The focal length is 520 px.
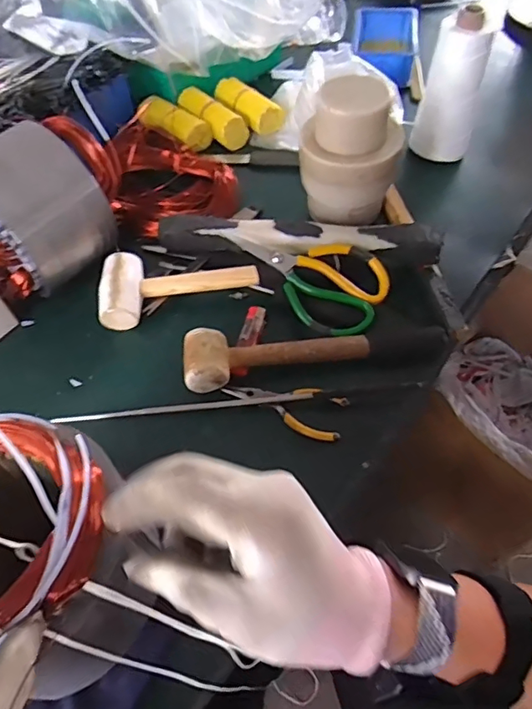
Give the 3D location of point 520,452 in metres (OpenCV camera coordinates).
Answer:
(0.387, 0.149, 0.796)

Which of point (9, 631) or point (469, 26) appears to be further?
point (469, 26)

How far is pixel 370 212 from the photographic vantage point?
0.623 m

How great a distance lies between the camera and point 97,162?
560mm

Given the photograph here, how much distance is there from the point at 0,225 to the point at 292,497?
1.366 feet

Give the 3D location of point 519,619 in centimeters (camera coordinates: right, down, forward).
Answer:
(14.1, 14.7, 29.0)

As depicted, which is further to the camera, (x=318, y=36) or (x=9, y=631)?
(x=318, y=36)

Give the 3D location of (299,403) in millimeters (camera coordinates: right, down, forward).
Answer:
(32, 47, 502)

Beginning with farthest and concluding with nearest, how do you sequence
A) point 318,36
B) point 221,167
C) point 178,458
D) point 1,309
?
point 318,36 → point 221,167 → point 1,309 → point 178,458

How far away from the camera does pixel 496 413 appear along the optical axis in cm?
108.7

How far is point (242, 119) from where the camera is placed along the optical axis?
0.733 meters

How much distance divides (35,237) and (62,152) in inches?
3.52

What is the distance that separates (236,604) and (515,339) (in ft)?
3.684

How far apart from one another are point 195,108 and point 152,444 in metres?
0.522

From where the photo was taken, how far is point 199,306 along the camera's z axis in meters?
0.595

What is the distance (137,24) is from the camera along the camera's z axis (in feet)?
2.086

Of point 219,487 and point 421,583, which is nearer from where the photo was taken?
point 219,487

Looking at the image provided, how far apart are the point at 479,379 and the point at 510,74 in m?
0.586

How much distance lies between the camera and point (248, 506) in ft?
0.790

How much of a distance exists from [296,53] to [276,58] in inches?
5.05

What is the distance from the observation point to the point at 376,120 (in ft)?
1.775

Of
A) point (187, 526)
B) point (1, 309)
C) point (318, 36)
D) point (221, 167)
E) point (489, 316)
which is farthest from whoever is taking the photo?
point (489, 316)

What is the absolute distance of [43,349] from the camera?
582mm
